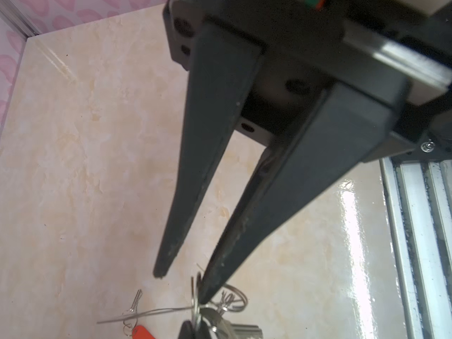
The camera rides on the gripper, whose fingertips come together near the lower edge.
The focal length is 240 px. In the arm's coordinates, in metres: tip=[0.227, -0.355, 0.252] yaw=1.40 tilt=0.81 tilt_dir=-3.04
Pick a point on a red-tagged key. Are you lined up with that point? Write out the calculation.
Red-tagged key: at (141, 336)
Spot straight below the gripper: (240, 295)
Gap right in the picture ≈ -0.140 m
Gap up in the picture ≈ -0.052 m
Picture right, in the arm's axes = (cos(yaw), sin(yaw)) = (cos(1.40), sin(1.40)) = (0.170, 0.985)
Picture up, in the arm's axes = (-sin(yaw), cos(yaw)) = (-0.985, 0.170)
Move = gap right × picture right + gap up × picture up = -0.140 × (0.170, 0.985) + (-0.052) × (-0.985, 0.170) = (0.027, -0.147) m
Target = tip + move = (0.227, -0.355) + (0.027, -0.147) = (0.254, -0.502) m
Distance to move = √(0.027² + (-0.147)²) = 0.149 m
Lined up (within 0.02 m)? 0.149 ≥ 0.02, so no
